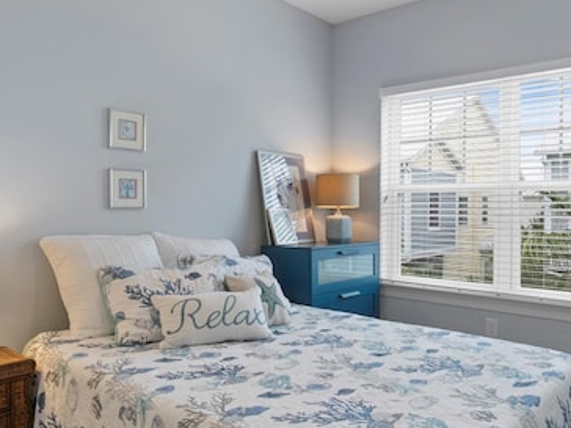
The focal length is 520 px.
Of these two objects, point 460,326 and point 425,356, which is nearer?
point 425,356

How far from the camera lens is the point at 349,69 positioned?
13.7 feet

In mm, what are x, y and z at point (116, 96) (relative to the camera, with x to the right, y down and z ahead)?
(-920, -647, 2873)

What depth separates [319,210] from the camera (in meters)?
4.20

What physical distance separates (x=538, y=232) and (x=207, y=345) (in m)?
2.26

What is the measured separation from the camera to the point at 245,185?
359 cm

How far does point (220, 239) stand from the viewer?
337cm

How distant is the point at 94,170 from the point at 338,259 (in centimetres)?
166

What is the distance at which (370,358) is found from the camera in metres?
2.05

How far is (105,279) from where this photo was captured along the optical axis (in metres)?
2.38

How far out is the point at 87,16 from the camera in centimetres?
274

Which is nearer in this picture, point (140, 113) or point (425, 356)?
point (425, 356)

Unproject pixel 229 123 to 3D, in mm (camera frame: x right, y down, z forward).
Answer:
(-368, -613, 3480)

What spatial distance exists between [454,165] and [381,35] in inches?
46.3

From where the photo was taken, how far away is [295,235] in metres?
3.83

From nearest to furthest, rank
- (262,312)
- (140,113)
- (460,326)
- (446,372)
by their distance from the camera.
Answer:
(446,372)
(262,312)
(140,113)
(460,326)

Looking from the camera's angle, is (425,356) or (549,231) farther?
(549,231)

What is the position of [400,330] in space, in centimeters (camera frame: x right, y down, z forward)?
(56, 56, 246)

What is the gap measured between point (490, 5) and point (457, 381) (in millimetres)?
2668

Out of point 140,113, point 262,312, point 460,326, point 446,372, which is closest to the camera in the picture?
point 446,372

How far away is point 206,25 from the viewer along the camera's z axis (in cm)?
333

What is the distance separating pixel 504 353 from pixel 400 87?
2329mm

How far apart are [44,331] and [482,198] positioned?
9.09 ft
